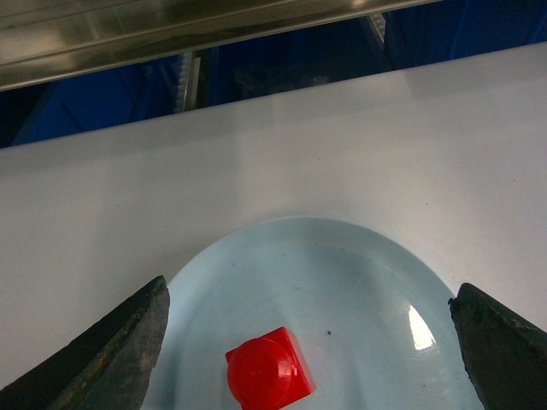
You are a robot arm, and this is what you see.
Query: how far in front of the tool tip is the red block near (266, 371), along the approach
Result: 0.026 meters
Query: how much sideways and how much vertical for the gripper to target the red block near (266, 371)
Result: 0.015 meters to the left, 0.076 meters down
